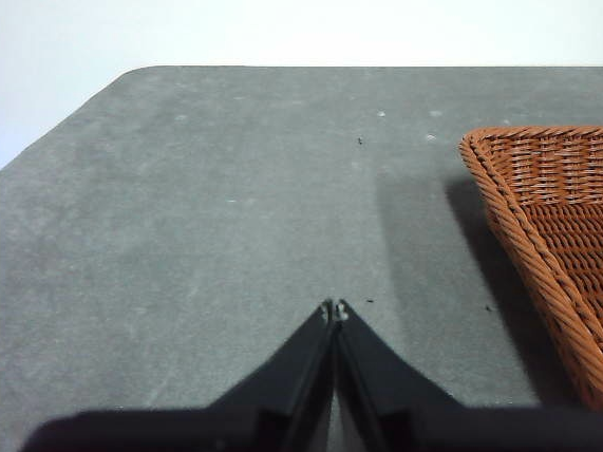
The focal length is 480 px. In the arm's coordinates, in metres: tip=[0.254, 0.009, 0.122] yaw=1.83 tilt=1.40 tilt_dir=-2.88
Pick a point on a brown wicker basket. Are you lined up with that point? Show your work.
Brown wicker basket: at (571, 194)
Going straight down, the gripper lands: below the picture
Error right in the picture ≈ 0.190 m
Error up in the picture ≈ 0.242 m
Picture right, in the arm's axes = (cos(yaw), sin(yaw)) = (cos(1.83), sin(1.83)) = (-0.256, 0.967)
Picture up, in the arm's axes = (-sin(yaw), cos(yaw)) = (-0.967, -0.256)
Move = error right · picture right + error up · picture up = 0.190 · (-0.256, 0.967) + 0.242 · (-0.967, -0.256) = (-0.283, 0.122) m
New position = tip + move = (0.254, 0.009) + (-0.283, 0.122) = (-0.029, 0.131) m
Length of the move = √((-0.283)² + 0.122²) = 0.308 m
Lined up (within 0.02 m)? 0.308 ≥ 0.02, so no
